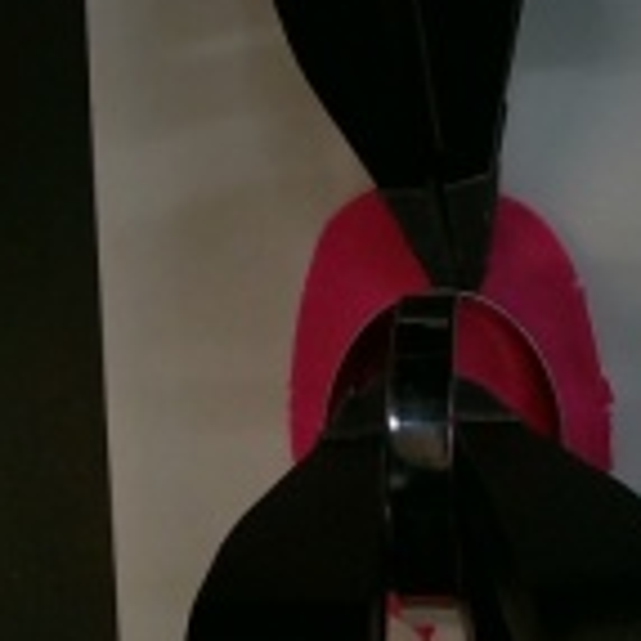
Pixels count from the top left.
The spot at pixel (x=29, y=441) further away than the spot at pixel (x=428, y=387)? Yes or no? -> Yes.
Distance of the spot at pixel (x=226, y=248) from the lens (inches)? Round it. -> Relative to the camera, the spot at pixel (x=226, y=248) sits at a depth of 8in.
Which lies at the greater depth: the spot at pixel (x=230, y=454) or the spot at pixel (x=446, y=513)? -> Of the spot at pixel (x=230, y=454) and the spot at pixel (x=446, y=513), the more remote from the camera is the spot at pixel (x=230, y=454).
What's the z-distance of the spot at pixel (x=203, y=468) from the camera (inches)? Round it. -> From the viewpoint of this photo, the spot at pixel (x=203, y=468) is 8in away.
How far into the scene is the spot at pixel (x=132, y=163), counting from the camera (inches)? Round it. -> The picture puts the spot at pixel (x=132, y=163) at a depth of 9in.
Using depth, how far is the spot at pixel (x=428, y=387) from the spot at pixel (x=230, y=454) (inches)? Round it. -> From the spot at pixel (x=428, y=387) to the spot at pixel (x=230, y=454) it is 5in.
